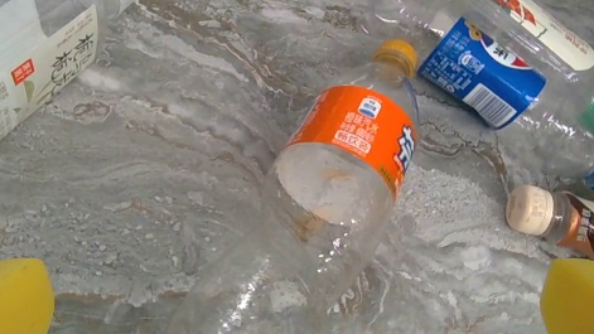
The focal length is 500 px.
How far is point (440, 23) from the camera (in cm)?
36.2
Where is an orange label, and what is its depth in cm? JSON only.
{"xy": [353, 119], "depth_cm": 26.9}
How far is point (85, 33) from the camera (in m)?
0.279
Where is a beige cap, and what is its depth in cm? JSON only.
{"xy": [530, 204], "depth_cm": 32.4}
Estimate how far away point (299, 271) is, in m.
0.233
